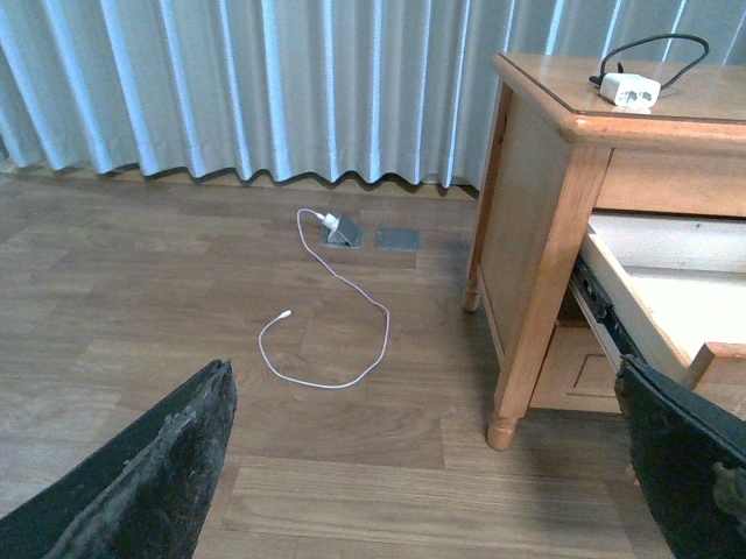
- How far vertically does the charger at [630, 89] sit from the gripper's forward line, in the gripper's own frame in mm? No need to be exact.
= 14 up
